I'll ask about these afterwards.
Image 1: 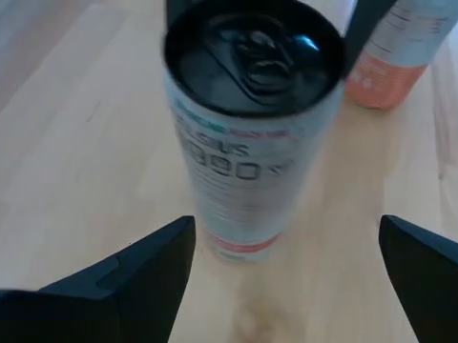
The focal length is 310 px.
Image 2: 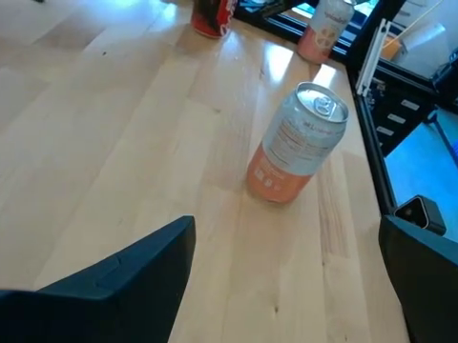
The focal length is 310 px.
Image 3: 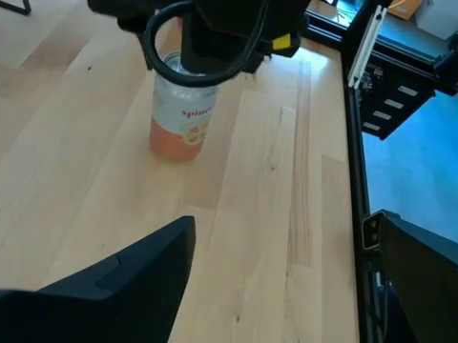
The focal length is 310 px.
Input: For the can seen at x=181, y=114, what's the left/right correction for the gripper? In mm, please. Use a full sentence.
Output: Laterally, the can seen at x=181, y=114 lies away from the gripper tips by 87 millimetres to the left.
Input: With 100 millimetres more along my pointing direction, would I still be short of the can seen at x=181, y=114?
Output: Yes
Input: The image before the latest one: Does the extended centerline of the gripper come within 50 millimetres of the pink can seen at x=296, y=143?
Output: Yes
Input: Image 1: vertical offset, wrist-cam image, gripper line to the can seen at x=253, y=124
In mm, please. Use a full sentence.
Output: To bring the jaws onto the can seen at x=253, y=124 vertically in the wrist view, the gripper should travel 38 millimetres up.
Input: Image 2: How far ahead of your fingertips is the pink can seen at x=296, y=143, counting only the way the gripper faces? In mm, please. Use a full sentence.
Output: The along-axis distance from the fingertips to the pink can seen at x=296, y=143 works out to 170 millimetres.
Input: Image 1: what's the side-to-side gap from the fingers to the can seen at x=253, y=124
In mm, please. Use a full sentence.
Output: The side offset from the fingertips to the can seen at x=253, y=124 works out to 11 millimetres to the left.
